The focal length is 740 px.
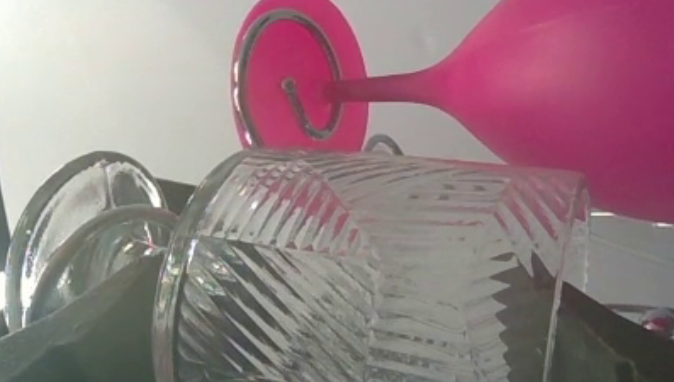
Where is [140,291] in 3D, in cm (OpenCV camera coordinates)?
(-3.4, 1.7, 12.6)

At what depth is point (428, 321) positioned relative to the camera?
11.7 cm

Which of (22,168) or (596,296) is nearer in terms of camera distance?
(596,296)

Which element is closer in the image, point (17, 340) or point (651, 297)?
point (17, 340)

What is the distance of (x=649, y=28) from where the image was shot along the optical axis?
158 millimetres

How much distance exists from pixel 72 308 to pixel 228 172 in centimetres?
4.2

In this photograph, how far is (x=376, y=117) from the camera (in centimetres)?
63.1

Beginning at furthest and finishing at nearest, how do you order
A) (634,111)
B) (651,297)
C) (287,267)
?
1. (651,297)
2. (634,111)
3. (287,267)

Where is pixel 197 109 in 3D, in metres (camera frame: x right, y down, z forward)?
(-0.133, -0.078, 0.707)

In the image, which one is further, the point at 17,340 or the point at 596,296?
the point at 596,296

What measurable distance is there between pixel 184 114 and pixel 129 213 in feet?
1.85

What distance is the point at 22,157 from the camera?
828 millimetres

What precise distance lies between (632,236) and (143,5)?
0.48 m

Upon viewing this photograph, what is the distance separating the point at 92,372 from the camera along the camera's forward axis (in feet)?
0.34

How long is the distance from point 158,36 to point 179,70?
1.48 inches

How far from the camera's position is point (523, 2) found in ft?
0.64

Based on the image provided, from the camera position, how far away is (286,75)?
0.794ft

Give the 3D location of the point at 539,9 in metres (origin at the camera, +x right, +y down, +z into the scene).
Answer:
(0.052, -0.047, 0.187)

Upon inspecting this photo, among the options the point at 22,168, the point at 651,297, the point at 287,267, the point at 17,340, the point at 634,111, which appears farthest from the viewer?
the point at 22,168

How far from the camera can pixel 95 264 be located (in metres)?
0.16

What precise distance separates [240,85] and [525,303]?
5.28 inches

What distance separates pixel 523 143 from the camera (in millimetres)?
193

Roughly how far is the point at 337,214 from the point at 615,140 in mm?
79
